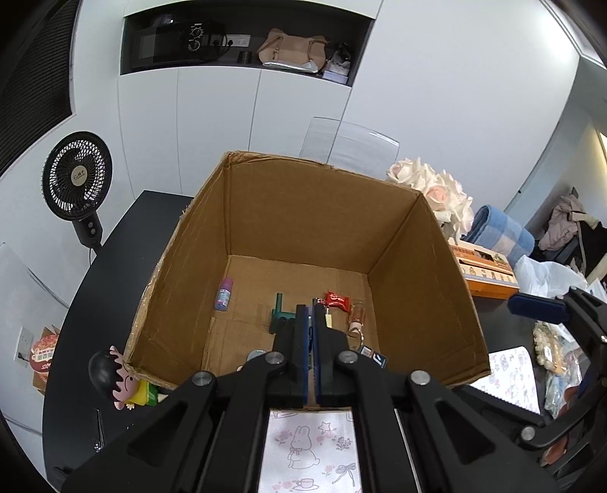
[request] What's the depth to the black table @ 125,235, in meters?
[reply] The depth is 0.395 m.
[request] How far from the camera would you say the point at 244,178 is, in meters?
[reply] Maybe 0.299 m.
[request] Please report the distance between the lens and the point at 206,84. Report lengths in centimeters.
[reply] Estimated at 81.8 cm.
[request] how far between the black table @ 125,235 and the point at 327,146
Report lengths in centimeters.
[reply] ~99.0 cm
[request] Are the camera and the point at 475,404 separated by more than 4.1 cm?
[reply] yes
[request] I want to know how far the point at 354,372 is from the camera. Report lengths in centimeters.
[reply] 7.1 cm.
